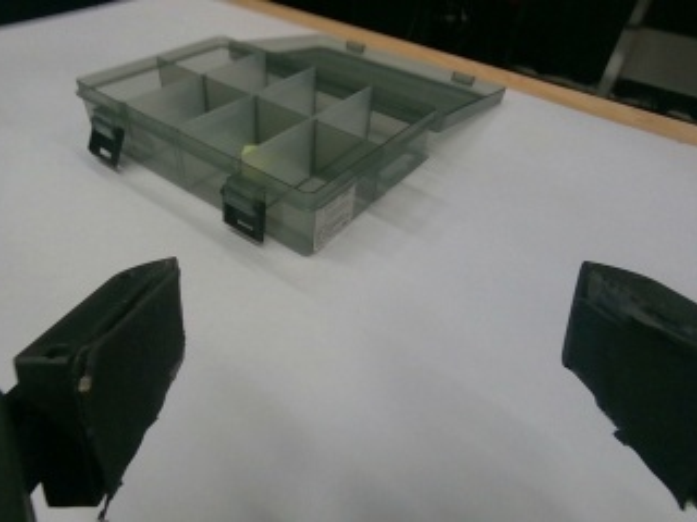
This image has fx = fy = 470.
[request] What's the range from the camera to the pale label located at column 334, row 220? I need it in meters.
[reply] 0.25 meters.
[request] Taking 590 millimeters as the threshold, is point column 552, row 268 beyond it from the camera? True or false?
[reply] False.
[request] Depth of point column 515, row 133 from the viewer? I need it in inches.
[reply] 14 inches.
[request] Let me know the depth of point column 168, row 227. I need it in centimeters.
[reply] 26 centimeters.
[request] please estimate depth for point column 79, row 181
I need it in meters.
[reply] 0.28 meters.
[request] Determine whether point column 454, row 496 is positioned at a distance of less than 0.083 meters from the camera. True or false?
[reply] False.
